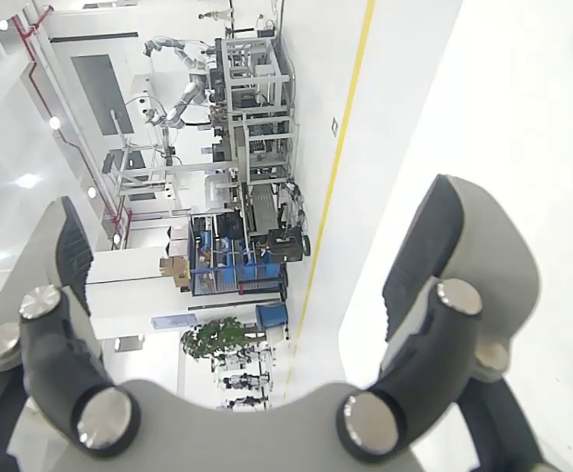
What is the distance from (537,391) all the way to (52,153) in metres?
7.41

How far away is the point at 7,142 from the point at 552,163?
271.32 inches

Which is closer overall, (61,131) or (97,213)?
(61,131)

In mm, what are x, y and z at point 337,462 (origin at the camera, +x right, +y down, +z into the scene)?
(8, 36, 67)

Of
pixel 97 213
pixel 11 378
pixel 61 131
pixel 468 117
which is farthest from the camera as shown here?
pixel 97 213

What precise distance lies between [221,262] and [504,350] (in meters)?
5.79

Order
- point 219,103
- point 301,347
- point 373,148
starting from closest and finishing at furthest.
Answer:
point 373,148
point 219,103
point 301,347

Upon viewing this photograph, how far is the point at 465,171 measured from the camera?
35.2cm

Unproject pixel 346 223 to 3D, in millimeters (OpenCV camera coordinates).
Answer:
(453, -123, 2861)

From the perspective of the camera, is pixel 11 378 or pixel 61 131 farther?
pixel 61 131

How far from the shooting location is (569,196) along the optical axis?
0.846 feet

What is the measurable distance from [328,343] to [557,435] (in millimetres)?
3652

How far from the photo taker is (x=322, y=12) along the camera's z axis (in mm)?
2624

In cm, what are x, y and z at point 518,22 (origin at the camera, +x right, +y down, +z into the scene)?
(17.4, -16.3, 26.3)

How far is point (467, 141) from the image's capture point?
1.124 feet

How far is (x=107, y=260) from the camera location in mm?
6216

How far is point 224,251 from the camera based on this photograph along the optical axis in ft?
18.66

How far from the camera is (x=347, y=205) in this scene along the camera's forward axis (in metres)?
2.80

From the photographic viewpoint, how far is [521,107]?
0.28 metres

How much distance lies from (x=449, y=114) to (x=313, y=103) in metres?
3.13

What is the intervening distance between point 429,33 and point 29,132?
21.422 ft

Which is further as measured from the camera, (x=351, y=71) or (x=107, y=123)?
(x=107, y=123)

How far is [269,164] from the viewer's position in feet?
15.20
